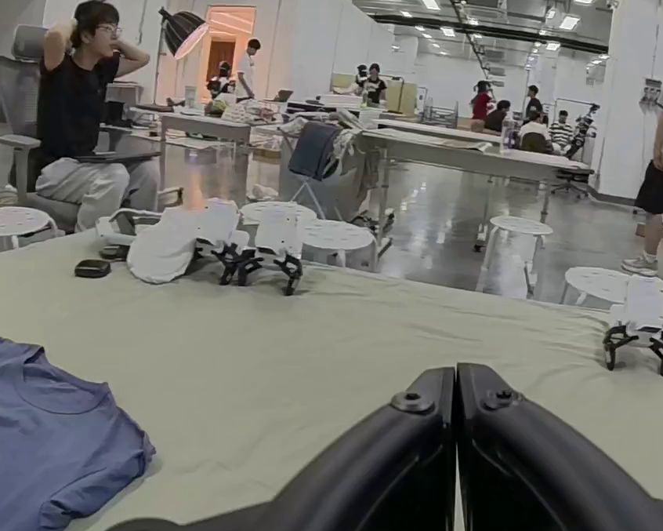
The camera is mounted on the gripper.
How much distance separates the camera from the spot at pixel (139,284)?
A) 361 cm
B) 192 cm
C) 681 cm
D) 102 cm
D)
Checking: how far is the spot at pixel (593,30) from my camera right now?
A) 1127 cm
B) 295 cm
C) 576 cm
C)
From the camera's viewpoint, is the spot at pixel (161,111) closer in than the spot at pixel (639,71)?
A) No
B) Yes
B)
distance from camera to the spot at pixel (455,42)?
A) 470 cm
B) 663 cm
B)
